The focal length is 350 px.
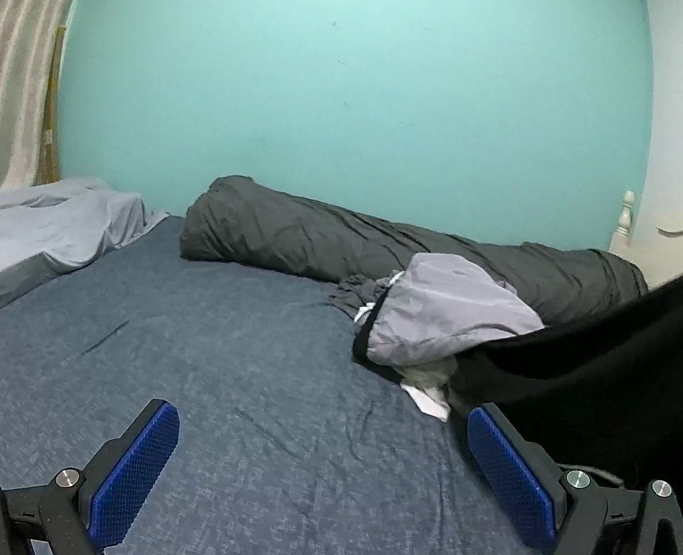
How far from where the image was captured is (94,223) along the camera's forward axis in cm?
93.7

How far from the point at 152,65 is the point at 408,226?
49.12 inches

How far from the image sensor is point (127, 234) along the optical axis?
1091 millimetres

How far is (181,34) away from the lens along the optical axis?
3.575 ft

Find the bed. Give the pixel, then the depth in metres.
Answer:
(208, 366), 0.598 metres

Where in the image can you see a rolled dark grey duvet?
(379,246)

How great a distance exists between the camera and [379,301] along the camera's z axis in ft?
2.53

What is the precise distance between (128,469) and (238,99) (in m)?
1.38

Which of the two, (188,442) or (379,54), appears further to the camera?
(379,54)

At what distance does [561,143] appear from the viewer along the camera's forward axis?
113.5cm

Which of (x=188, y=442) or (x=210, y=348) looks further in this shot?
(x=210, y=348)

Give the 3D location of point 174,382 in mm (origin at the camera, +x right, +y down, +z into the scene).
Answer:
(-283, 177, 533)

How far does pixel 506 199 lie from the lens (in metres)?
1.23

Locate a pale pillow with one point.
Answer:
(9, 252)

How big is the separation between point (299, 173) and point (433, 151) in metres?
0.50

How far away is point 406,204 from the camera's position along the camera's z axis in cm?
127.4

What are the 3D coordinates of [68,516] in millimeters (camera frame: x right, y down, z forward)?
(-57, 49, 43)

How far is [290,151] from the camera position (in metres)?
1.24

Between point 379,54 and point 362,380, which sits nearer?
point 362,380

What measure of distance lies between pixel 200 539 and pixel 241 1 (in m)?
1.60
